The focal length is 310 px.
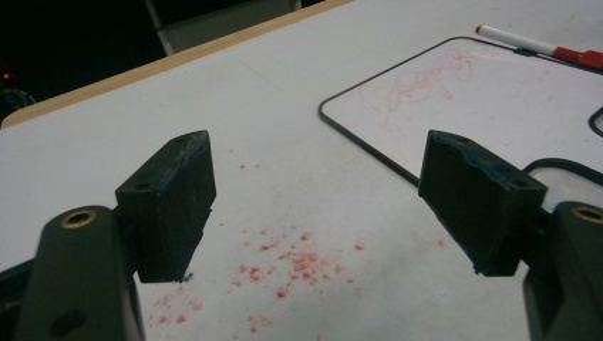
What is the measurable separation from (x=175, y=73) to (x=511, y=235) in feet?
1.267

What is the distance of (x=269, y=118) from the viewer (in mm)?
280

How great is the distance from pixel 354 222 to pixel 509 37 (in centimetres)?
28.8

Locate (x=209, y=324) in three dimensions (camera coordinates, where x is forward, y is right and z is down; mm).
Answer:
(155, -46, 78)

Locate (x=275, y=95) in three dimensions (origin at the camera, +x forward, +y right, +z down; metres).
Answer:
(0.307, -0.026, -0.075)

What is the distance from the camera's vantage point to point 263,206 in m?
0.206

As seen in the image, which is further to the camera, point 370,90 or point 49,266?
point 370,90

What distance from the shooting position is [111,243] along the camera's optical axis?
63 millimetres

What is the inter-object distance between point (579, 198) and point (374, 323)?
0.474 feet

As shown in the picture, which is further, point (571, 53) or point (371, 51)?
point (371, 51)

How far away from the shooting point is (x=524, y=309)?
0.142 metres

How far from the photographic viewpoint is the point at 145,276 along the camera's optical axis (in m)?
0.079

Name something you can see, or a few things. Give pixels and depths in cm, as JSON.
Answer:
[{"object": "marker", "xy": [536, 46], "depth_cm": 29.8}, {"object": "whiteboard", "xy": [482, 91], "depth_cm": 26.0}]

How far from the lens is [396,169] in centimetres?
21.1

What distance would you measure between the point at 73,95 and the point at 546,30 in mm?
577

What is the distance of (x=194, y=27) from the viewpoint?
60.42 inches

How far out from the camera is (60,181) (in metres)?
0.252

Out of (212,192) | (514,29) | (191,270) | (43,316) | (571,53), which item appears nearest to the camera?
(43,316)
